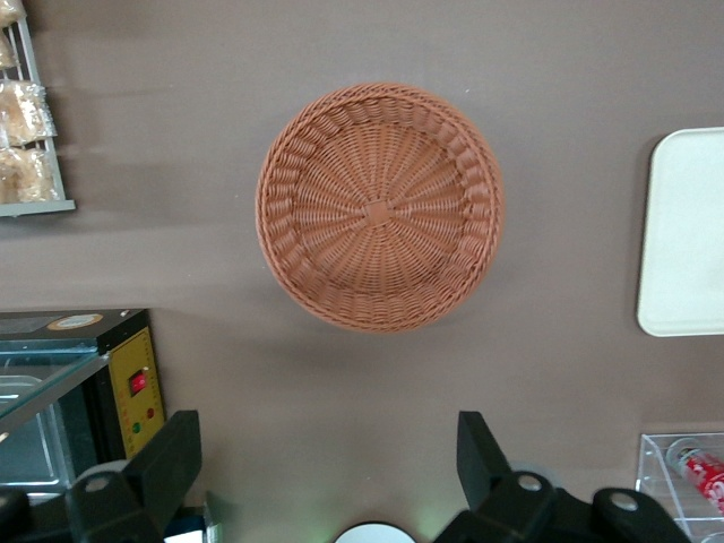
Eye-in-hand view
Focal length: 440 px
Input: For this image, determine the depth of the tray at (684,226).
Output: 22.0 inches
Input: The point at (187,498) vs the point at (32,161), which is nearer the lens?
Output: the point at (32,161)
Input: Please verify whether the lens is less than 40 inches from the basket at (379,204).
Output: yes
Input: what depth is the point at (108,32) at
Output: 21.0 inches
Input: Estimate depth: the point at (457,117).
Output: 19.1 inches
